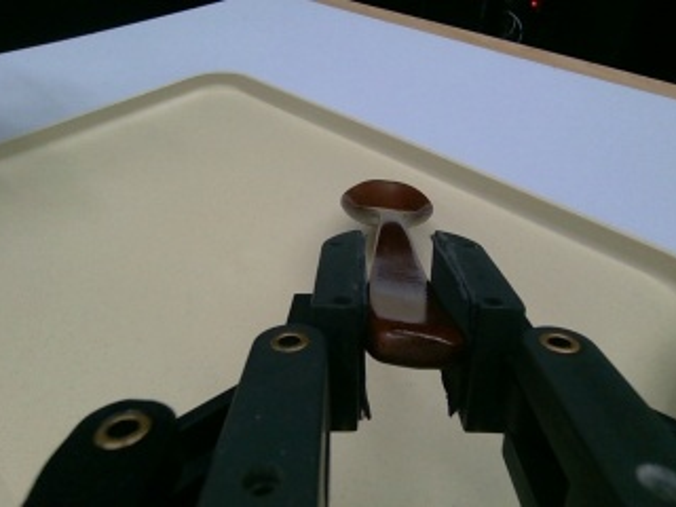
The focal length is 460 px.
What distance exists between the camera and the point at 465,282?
0.086 meters

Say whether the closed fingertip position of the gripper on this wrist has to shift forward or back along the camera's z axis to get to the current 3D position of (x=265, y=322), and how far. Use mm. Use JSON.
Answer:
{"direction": "forward", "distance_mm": 89}

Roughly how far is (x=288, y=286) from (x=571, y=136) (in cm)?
23.7

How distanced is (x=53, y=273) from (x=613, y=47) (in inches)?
69.71

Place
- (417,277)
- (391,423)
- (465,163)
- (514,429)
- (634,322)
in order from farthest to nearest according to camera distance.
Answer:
1. (465,163)
2. (634,322)
3. (391,423)
4. (417,277)
5. (514,429)

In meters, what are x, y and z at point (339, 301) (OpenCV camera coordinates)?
(0.000, 0.009, 0.083)

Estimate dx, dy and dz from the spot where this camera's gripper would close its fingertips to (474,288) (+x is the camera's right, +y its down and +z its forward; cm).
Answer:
(1.1, -0.2, -2.8)

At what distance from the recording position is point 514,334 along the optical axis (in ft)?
0.255

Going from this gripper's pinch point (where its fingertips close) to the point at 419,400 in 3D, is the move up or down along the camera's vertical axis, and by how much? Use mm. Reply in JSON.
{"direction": "down", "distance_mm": 46}

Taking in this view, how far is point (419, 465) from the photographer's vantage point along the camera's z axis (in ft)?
0.497

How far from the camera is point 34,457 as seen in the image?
0.527 feet

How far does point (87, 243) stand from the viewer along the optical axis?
9.49 inches

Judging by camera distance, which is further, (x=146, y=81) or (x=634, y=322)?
(x=146, y=81)

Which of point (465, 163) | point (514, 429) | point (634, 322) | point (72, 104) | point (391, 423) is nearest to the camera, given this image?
point (514, 429)

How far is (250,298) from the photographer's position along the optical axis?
0.210 meters

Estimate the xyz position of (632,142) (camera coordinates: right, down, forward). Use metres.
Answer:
(0.207, -0.078, 0.311)

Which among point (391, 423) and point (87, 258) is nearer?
point (391, 423)

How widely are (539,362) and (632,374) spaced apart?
0.452 feet

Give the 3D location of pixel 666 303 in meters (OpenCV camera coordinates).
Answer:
(0.147, 0.022, 0.197)

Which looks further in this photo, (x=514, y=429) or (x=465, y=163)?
(x=465, y=163)

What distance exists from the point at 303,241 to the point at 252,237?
0.027 metres

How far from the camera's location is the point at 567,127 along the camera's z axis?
0.327 meters

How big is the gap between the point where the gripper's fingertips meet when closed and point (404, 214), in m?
0.104

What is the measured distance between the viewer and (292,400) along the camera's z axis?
0.200 feet

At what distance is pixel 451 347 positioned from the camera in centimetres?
8.2

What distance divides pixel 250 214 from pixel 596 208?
0.198m

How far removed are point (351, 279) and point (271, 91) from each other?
0.300 m
